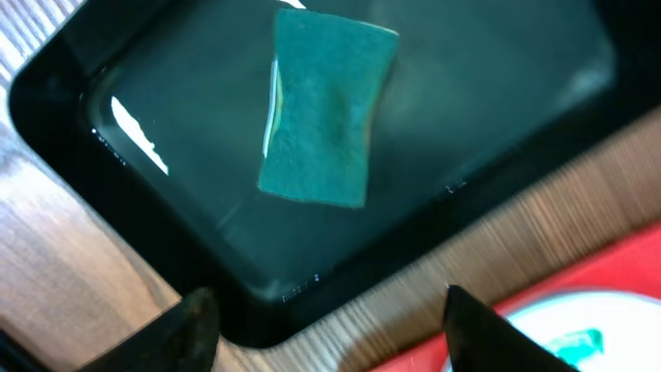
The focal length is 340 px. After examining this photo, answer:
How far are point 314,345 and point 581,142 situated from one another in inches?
8.06

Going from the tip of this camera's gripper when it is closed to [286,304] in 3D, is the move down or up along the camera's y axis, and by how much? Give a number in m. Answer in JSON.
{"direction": "down", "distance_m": 0.043}

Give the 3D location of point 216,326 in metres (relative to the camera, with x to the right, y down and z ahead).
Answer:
(-0.033, 0.040, 0.096)

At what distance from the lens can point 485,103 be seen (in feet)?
0.607

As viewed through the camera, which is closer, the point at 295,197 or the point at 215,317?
the point at 215,317

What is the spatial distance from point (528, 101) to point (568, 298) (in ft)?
0.432

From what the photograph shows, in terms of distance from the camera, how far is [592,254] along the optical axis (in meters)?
0.212

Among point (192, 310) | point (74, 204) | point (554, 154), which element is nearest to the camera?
point (192, 310)

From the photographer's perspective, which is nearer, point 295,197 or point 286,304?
point 295,197

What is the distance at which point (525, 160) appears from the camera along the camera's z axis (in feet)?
0.589

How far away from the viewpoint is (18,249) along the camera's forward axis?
226mm

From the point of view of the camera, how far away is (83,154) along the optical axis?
18.1 centimetres

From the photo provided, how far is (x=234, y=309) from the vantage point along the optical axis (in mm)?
207

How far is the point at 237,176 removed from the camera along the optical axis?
0.200 m

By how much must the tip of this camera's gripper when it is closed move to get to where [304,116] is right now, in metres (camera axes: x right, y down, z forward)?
(-0.012, -0.068, 0.068)

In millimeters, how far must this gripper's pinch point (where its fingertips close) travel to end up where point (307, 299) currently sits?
122

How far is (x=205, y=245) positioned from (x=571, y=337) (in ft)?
0.822

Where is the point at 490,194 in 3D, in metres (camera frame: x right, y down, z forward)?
(0.083, 0.004, 0.176)

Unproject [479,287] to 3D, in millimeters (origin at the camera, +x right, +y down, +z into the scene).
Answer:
(98, 67, 221)

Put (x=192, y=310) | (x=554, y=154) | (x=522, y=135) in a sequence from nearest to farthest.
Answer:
(x=192, y=310), (x=554, y=154), (x=522, y=135)

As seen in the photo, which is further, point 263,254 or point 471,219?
point 263,254

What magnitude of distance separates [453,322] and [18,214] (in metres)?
0.272

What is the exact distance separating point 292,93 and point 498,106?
4.49 inches

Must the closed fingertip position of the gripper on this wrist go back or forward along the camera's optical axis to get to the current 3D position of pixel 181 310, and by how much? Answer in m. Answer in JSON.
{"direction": "back", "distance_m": 0.018}

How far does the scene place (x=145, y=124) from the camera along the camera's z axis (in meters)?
0.192

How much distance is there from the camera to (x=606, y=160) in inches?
7.67

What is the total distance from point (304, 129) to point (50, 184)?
173mm
